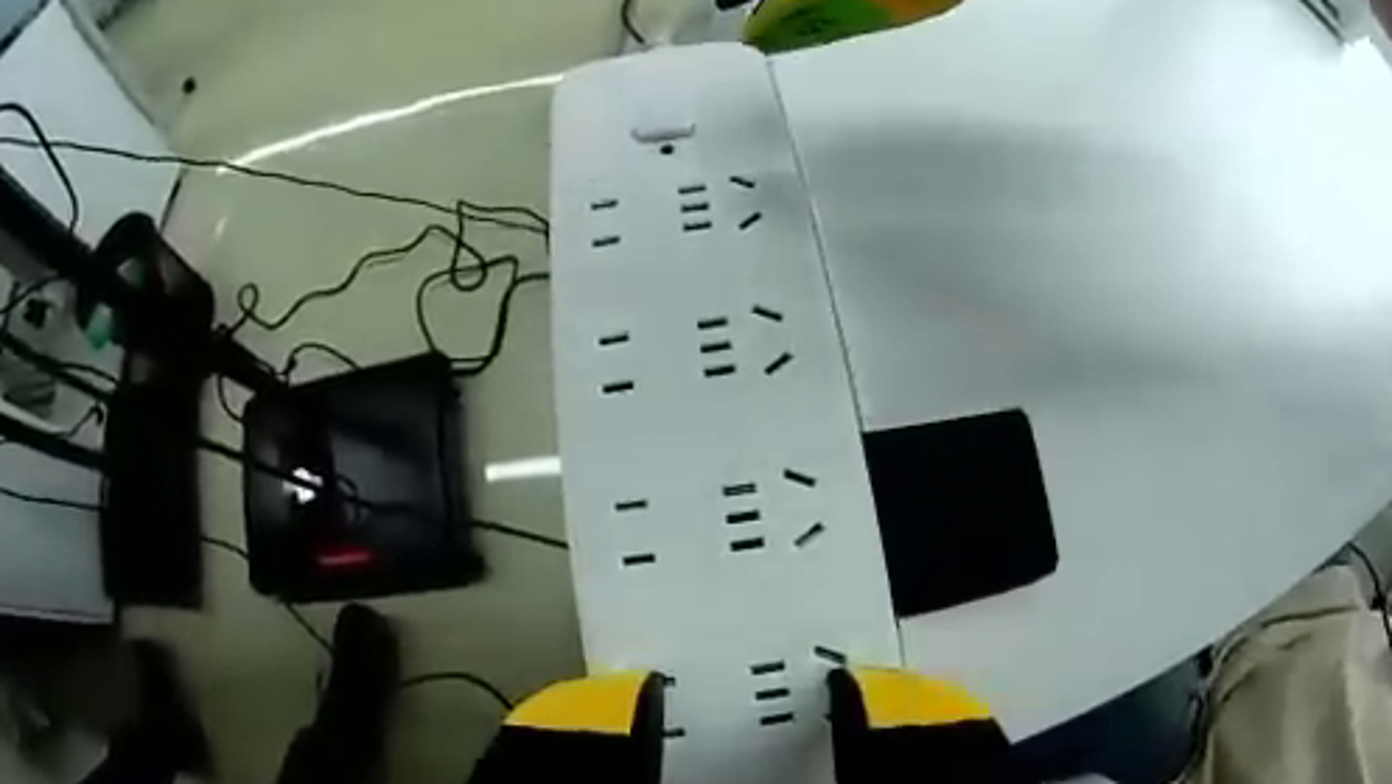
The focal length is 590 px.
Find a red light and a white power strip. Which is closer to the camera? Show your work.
Red light: pixel (345, 558), depth ≈ 74.1 cm
White power strip: pixel (712, 429), depth ≈ 13.9 cm
Comparison: 13.9 < 74.1
Closer: white power strip
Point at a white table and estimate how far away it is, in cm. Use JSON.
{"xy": [1146, 264], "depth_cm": 18.8}
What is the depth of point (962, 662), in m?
0.139
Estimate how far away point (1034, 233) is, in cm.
18.4
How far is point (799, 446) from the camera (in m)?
0.139
